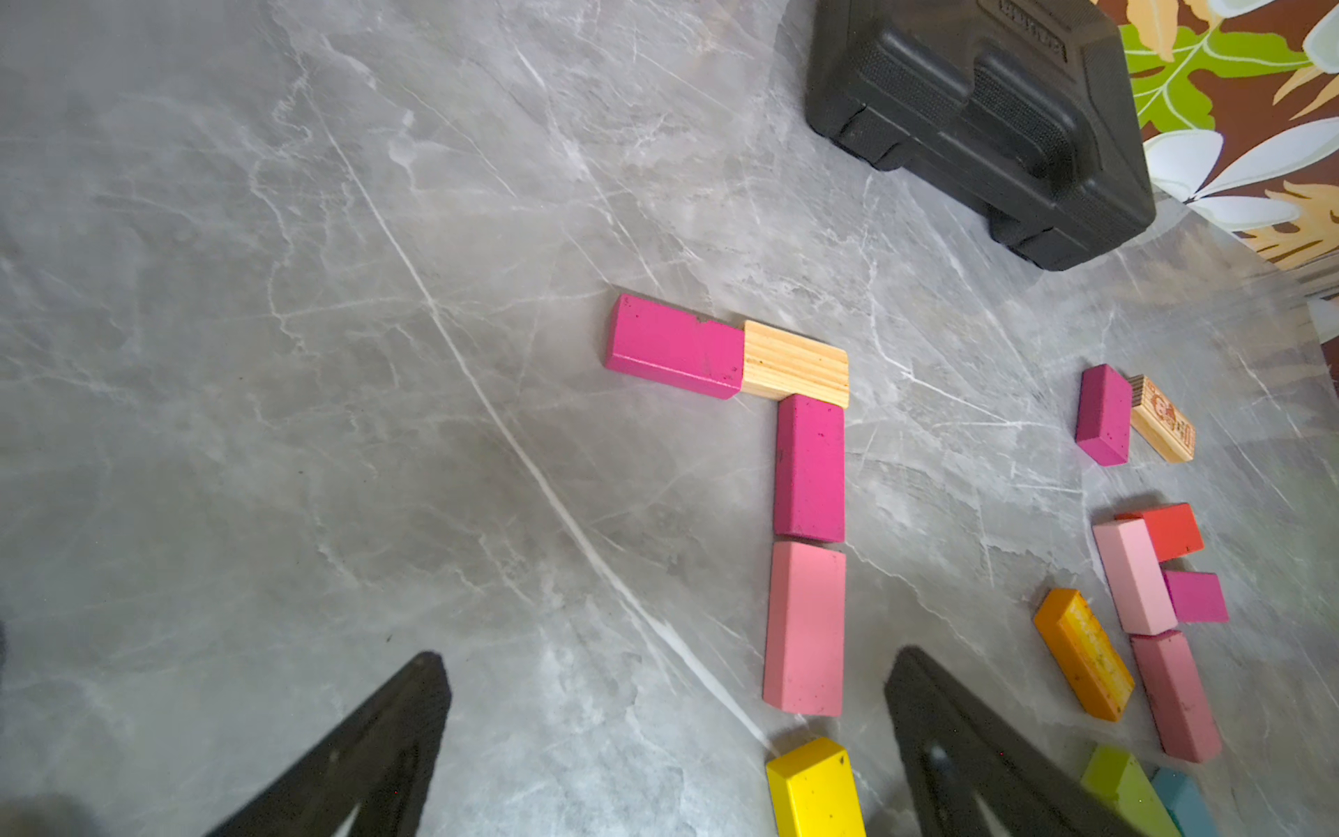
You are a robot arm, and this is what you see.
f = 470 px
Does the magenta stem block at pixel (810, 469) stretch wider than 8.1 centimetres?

nope

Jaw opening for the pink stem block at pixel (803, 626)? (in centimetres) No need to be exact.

3 centimetres

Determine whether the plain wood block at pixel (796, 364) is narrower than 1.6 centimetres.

nope

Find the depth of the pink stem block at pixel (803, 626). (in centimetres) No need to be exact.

19 centimetres

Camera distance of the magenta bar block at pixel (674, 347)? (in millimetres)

202 millimetres

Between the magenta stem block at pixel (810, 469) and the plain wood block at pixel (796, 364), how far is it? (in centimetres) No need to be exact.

5 centimetres

